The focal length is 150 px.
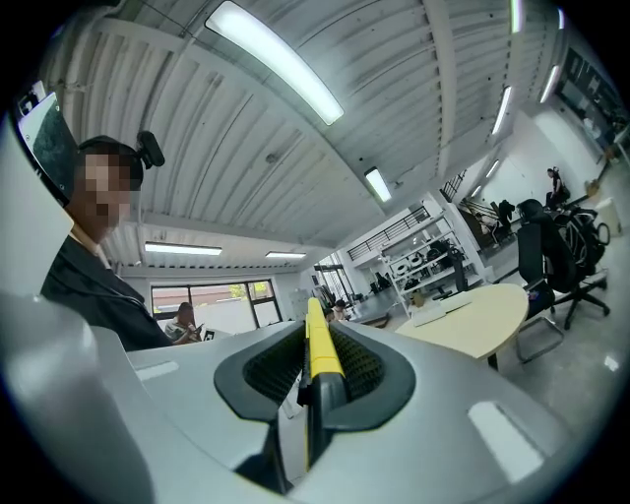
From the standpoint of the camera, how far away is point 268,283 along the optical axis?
17.189 feet

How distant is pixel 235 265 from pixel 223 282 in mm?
642

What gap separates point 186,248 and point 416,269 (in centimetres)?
461.4

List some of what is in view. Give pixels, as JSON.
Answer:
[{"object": "knife", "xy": [320, 347]}]

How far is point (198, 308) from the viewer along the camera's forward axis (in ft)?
10.427

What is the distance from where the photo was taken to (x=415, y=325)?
1.016m

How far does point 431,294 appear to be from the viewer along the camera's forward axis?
3393 millimetres

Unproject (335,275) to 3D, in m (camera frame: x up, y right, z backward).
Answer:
(-1.162, 0.911, -7.239)

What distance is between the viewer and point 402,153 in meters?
2.210

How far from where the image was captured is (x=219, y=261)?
3450 mm

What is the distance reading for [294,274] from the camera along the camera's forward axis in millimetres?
6134

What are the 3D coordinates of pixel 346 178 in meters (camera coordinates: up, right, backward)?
(1.288, 0.535, -2.449)

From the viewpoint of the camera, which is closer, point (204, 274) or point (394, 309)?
point (204, 274)

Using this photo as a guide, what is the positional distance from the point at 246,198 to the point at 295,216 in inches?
43.53

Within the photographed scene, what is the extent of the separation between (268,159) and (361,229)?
371.0 centimetres

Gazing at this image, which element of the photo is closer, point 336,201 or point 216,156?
point 216,156

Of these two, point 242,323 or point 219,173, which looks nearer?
point 219,173

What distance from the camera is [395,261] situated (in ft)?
11.471
